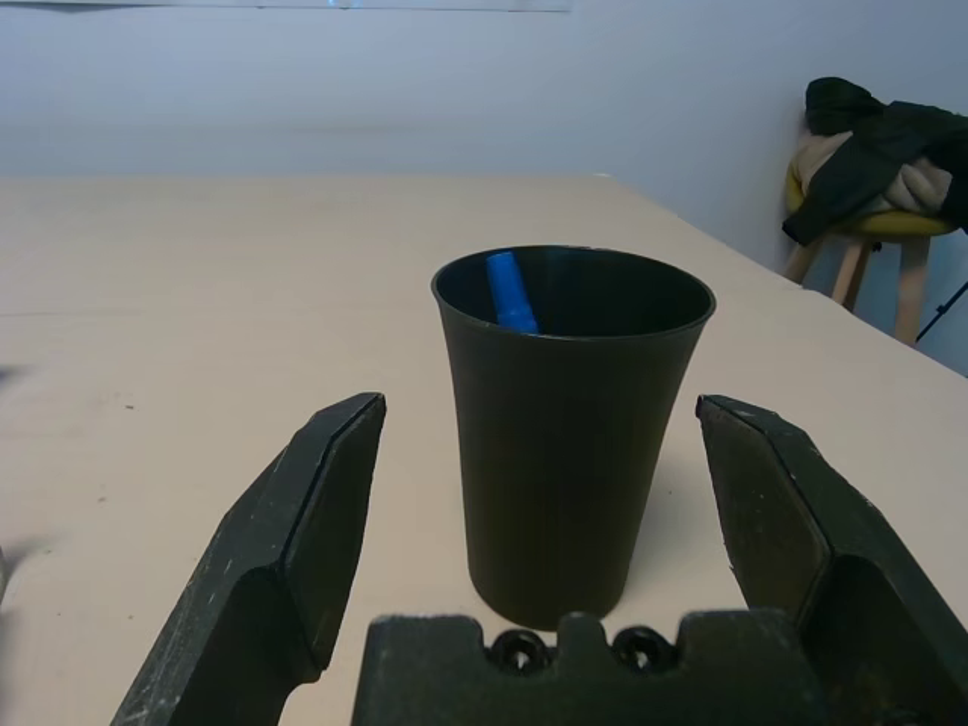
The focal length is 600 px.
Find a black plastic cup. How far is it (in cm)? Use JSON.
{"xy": [563, 407], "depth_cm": 15.5}
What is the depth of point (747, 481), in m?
0.100
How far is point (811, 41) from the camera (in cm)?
135.5
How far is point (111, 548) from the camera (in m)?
0.236
